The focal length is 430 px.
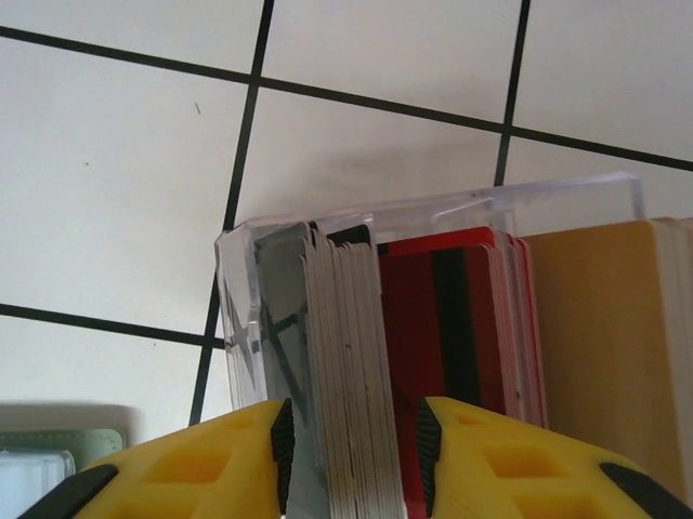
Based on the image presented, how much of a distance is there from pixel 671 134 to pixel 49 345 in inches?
10.06

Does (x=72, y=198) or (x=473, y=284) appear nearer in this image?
(x=473, y=284)

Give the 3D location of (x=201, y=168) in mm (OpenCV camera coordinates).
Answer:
(-54, -36, 159)

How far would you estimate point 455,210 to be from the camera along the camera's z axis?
0.165 meters

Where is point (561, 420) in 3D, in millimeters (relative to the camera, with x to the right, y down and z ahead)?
(52, 37, 102)

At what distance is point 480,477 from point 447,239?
6.0 cm

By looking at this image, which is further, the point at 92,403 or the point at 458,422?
the point at 92,403

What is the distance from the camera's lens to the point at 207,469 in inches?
2.81

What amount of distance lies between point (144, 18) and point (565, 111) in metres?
0.167

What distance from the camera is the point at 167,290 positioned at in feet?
0.517

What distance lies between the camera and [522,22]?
169 mm

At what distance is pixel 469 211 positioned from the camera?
166 mm

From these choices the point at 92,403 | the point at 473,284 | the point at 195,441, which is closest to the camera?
the point at 195,441

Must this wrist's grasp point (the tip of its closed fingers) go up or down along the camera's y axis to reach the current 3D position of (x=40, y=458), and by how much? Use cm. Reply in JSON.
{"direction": "down", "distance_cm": 3.1}

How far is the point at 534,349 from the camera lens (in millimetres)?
101

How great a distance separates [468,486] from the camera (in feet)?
0.201

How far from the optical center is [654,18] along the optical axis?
173 millimetres

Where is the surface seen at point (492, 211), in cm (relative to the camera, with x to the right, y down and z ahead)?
(5.7, -2.1, 16.6)

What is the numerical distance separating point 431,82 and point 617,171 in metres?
0.083

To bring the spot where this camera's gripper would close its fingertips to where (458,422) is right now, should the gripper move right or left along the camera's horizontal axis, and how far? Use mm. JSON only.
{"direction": "right", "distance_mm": 18}

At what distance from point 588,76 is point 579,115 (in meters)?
0.016

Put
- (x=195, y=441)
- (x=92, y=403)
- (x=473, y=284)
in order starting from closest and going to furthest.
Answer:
(x=195, y=441)
(x=473, y=284)
(x=92, y=403)

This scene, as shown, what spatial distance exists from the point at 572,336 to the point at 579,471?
45mm

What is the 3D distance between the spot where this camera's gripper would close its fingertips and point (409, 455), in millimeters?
23

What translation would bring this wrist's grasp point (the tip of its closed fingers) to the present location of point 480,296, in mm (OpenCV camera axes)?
(30, -27, 10)

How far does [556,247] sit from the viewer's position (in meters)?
0.101

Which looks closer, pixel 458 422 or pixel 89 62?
pixel 458 422
